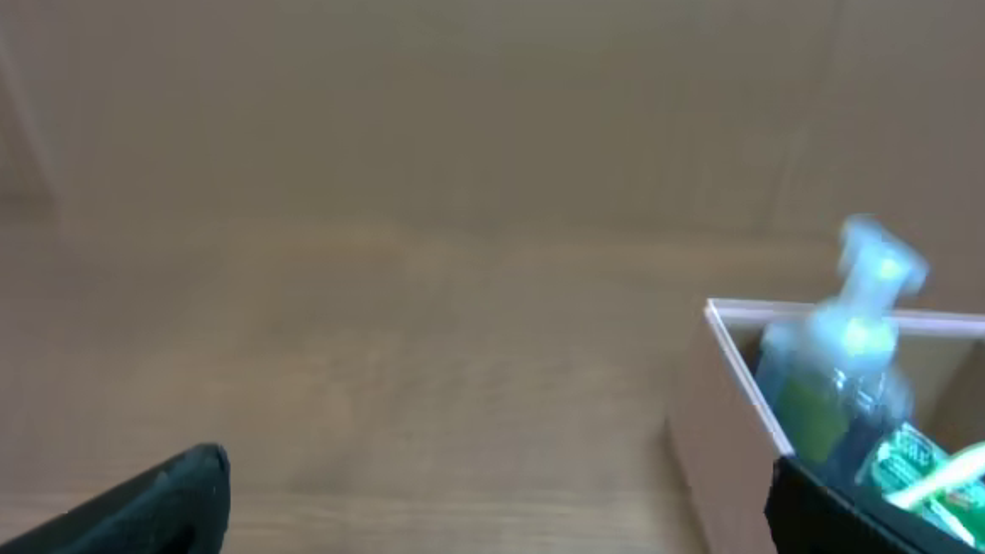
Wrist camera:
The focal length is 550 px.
Compute the distance along the gripper's forward axis from the finger tips to the box at (726, 426). (in mm) Reply in plain English.
It's 157 millimetres.

What side-to-side motion aligns the claw with the box at (726, 426)? (in mm) Reply in plain English.
Maybe 119 millimetres to the right.

